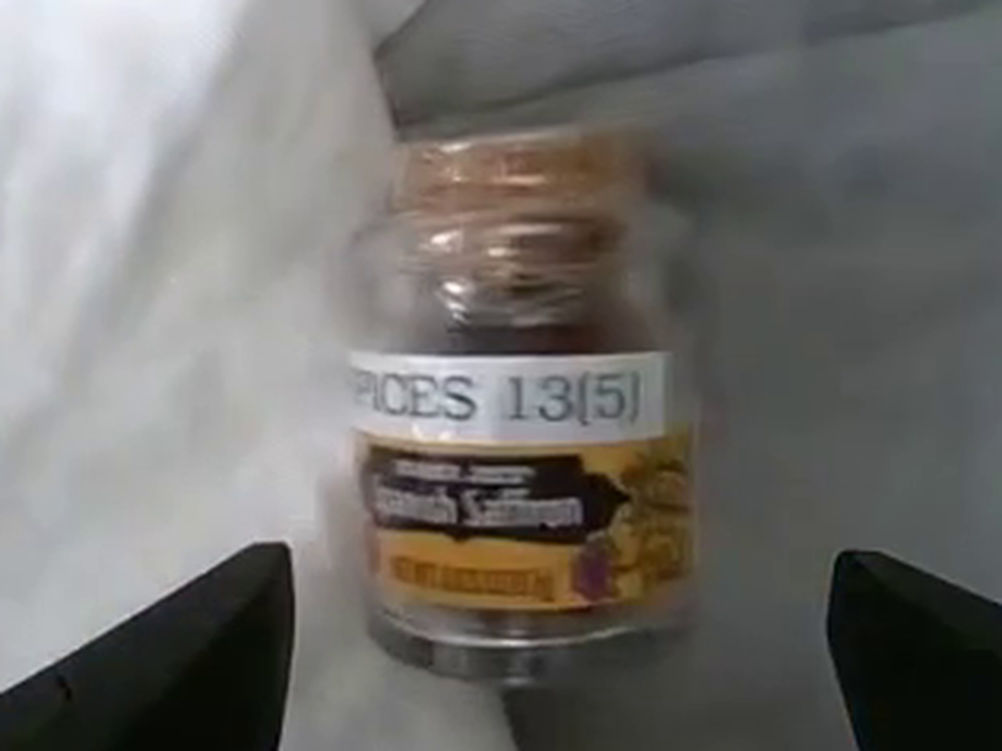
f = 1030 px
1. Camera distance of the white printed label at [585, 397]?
Maybe 11.1 cm.
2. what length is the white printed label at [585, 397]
That's around 3.5 cm.
